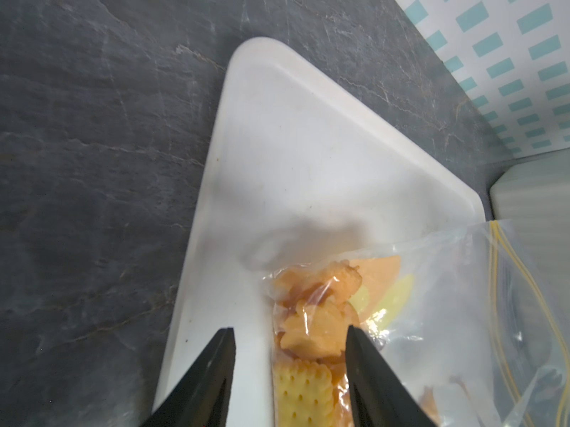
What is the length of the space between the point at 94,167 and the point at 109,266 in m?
0.038

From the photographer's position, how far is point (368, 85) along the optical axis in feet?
0.719

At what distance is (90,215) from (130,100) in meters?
0.050

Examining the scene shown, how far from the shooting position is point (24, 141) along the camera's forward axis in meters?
0.087

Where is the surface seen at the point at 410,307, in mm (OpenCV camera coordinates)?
(119, 83, 227)

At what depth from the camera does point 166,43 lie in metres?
0.118

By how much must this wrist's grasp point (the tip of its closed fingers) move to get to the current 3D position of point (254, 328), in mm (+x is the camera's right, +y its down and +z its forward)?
(-18, 10, 33)

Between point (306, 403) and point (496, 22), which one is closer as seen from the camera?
point (306, 403)

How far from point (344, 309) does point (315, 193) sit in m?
0.071

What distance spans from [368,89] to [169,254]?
211 millimetres

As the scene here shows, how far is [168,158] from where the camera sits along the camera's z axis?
0.375 ft

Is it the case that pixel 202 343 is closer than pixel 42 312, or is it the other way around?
pixel 42 312

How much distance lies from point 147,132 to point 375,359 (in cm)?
12.5

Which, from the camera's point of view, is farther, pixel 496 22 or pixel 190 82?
pixel 496 22

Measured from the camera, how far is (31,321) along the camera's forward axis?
0.085 meters

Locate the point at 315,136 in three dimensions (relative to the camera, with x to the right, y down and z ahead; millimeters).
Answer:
(22, -51, 168)

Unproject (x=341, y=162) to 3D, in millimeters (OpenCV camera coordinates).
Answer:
(44, -37, 183)

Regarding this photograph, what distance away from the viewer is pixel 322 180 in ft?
0.554

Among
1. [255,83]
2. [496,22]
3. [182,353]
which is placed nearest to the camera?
[182,353]

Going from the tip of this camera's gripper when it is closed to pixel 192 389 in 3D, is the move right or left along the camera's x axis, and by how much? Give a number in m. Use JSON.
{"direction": "left", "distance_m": 0.026}

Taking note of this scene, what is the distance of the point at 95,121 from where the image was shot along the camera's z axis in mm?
99

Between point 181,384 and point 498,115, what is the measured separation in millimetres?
664

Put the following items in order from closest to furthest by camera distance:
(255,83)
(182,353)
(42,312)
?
(42,312) < (182,353) < (255,83)

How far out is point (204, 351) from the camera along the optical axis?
0.264 feet

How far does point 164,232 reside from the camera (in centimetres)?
11.1

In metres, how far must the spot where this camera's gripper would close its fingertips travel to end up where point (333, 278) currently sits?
0.049

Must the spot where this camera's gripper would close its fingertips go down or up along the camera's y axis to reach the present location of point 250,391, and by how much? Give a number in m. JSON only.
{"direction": "down", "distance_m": 0.038}
